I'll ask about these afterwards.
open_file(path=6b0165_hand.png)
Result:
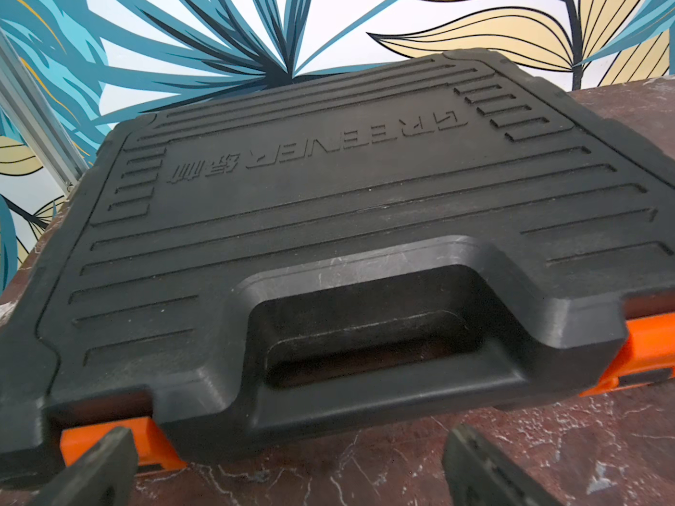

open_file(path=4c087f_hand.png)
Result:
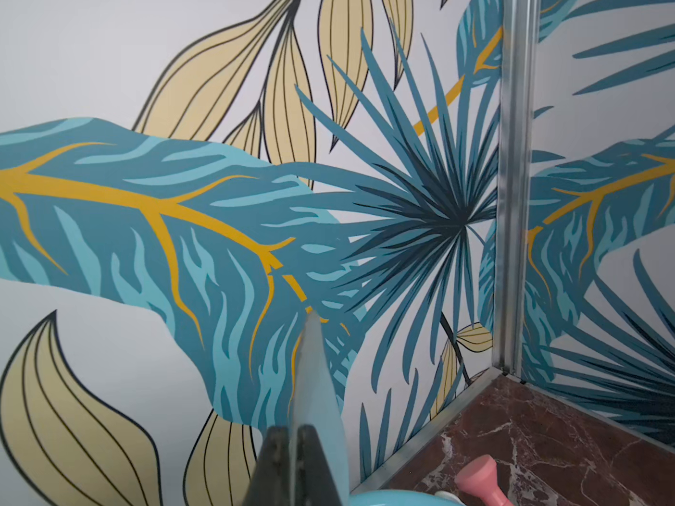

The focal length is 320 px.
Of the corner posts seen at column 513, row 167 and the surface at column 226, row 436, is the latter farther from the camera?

No.

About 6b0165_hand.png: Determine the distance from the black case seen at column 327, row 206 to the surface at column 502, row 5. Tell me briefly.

About 0.349m apart.

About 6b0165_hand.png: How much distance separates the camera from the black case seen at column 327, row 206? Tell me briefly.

0.181m, roughly.

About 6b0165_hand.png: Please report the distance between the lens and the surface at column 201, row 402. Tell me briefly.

0.116m or so.

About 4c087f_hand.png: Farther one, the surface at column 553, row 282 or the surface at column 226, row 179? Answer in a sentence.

The farther one is the surface at column 553, row 282.

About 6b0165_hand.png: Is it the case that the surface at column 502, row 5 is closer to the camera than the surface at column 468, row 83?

No.

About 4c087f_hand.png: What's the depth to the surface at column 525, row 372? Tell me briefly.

0.671m from the camera.

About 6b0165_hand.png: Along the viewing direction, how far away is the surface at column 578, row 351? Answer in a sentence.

It's about 0.136m away.

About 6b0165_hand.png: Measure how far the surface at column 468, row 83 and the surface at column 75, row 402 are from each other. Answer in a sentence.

My estimate is 0.309m.

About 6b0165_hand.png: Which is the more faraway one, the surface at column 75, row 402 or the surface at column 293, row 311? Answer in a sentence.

It's the surface at column 293, row 311.

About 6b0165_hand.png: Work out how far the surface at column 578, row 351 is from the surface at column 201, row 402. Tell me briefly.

Close to 0.144m.

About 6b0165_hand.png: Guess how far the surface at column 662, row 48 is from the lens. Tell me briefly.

Close to 0.443m.

